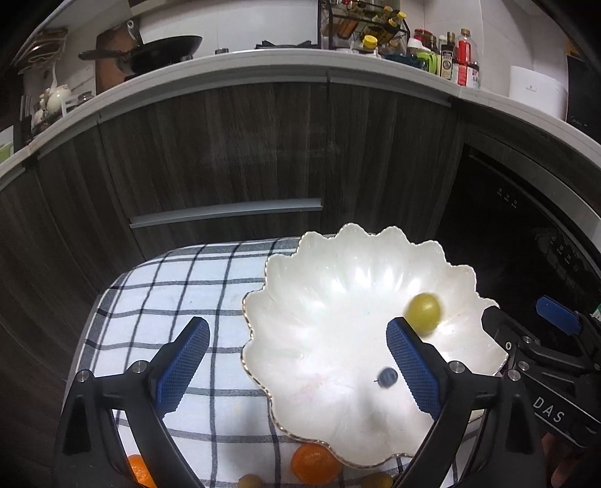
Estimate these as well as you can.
Tell me how far into the scene pixel [379, 228] sits, measured from the camera. About 69.8 cm.
Tell me how far into the scene pixel [180, 204] sits, measured from the camera. About 56.5 cm.
Tell me how far into the scene pixel [126, 305] sits, measured from the camera. About 27.2 cm.
Tell me how far into the scene pixel [232, 329] sits, measured from the camera. About 26.5 cm.
Tell me how far into the scene pixel [453, 158] sits, measured from the camera. About 52.0 cm.
Tell me how far into the scene pixel [318, 272] sits, measured from the camera. About 29.7 cm.
i need the depth for pixel [400, 197] About 62.5 cm.
